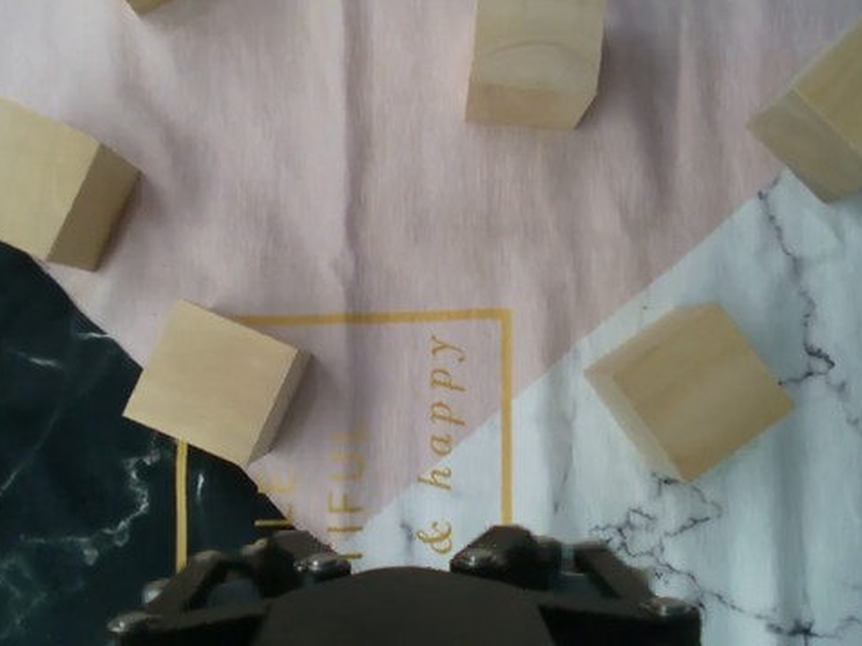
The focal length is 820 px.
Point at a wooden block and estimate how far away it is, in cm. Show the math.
Location: (37, 187)
Edges: (11, 245), (65, 125)
Size in pixels = sqrt((65 - 11)^2 + (245 - 125)^2) = 132 px
Real size: about 6.0 cm
Distance from the camera = focal length * real size / size in pixels = 820 * 6.0 / 132 = 37.3 cm
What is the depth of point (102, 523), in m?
0.421
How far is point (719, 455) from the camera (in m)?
0.369
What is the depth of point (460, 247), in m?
0.431
